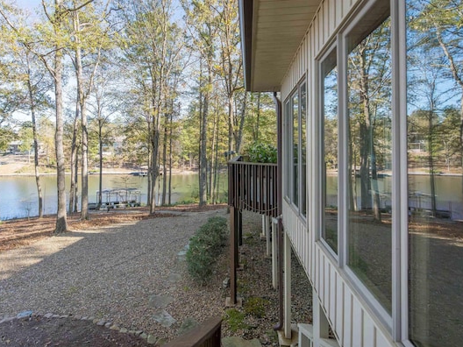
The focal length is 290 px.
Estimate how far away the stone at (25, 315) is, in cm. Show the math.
Edges: (15, 316), (33, 313)
Actual span ≈ 32.1 cm
Span in pixels = √((33 − 15)² + (316 − 313)²) = 18 px
Distance from the camera = focal length × actual span / span in pixels = 290 × 32.1 / 18 = 517.2 cm
